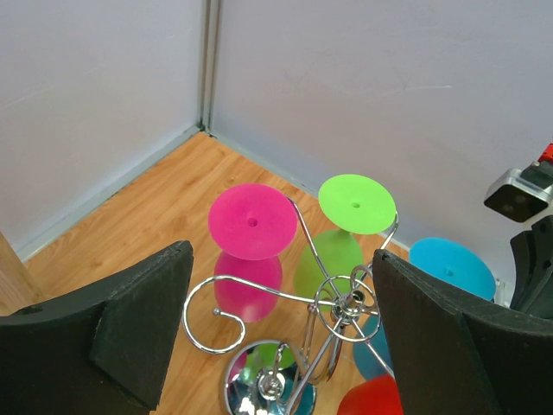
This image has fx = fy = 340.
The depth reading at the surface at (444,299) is 88 mm.
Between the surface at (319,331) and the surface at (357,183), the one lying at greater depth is the surface at (319,331).
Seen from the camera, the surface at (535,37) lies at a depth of 467 mm.
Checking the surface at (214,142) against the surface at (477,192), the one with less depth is the surface at (477,192).
